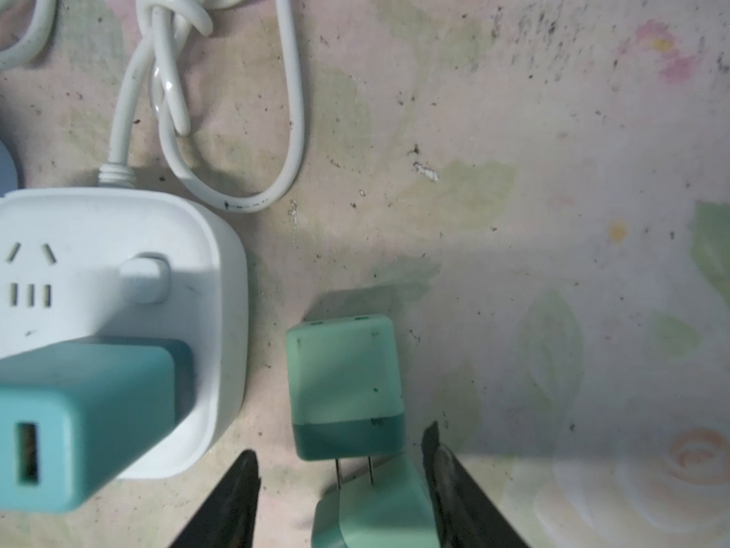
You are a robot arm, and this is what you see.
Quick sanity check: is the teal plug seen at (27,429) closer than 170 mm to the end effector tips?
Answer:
yes
